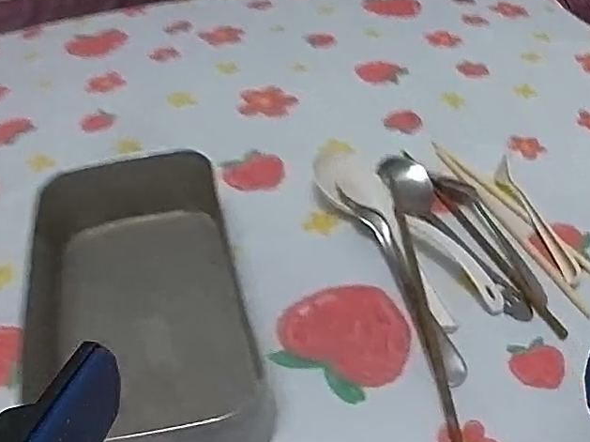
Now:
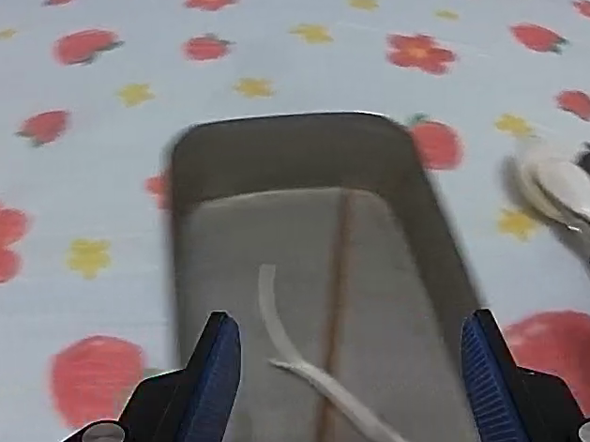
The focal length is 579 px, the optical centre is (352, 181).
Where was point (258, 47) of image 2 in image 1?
[136, 116]
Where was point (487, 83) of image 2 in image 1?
[321, 117]
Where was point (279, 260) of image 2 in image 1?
[127, 266]
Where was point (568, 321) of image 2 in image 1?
[356, 292]
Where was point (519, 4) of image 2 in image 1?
[370, 46]
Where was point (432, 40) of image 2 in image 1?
[280, 90]
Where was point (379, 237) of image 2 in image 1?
[203, 243]
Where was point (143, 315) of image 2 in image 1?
hidden
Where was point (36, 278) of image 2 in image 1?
out of view
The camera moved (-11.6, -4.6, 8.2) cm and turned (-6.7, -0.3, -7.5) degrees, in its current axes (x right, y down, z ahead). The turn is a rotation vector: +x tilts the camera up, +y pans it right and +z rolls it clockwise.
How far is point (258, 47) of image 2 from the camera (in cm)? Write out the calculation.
Same point in image 1: (136, 116)
Lens distortion: too large to triangulate
Depth by eye ≈ 42.5 cm
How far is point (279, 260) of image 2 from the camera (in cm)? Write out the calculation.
Same point in image 1: (127, 266)
Lens distortion: too large to triangulate
Depth by eye ≈ 28.8 cm
